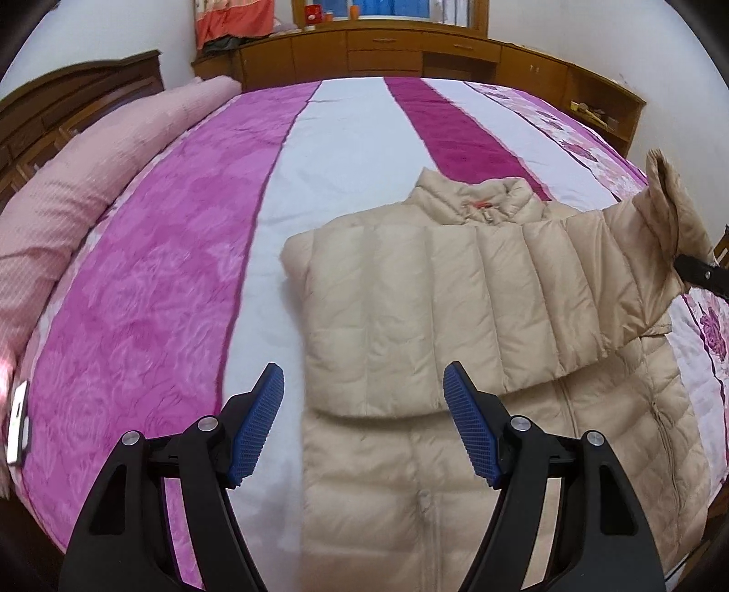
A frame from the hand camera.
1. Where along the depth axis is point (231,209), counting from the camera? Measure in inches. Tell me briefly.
Along the camera's viewing axis, point (231,209) is 15.1 inches out.
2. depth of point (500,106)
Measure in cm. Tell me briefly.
In camera coordinates, point (500,106) has a depth of 70.8 centimetres.
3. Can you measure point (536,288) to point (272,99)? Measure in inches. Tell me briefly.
As the crow flies, point (536,288) to point (272,99) is 45.7 inches.
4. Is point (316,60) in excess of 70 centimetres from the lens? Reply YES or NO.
YES
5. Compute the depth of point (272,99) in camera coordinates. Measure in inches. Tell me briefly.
The estimated depth of point (272,99) from the camera is 34.6 inches.
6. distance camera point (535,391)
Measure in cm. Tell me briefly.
The camera is separated from point (535,391) by 18.9 centimetres.
